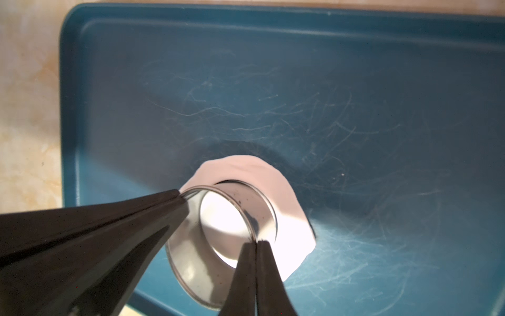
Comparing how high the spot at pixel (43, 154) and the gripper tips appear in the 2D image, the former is higher.
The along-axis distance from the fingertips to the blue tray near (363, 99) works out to 5.3 centimetres.
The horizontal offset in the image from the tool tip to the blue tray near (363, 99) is 6.9 centimetres right.
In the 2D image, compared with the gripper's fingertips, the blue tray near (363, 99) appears higher.
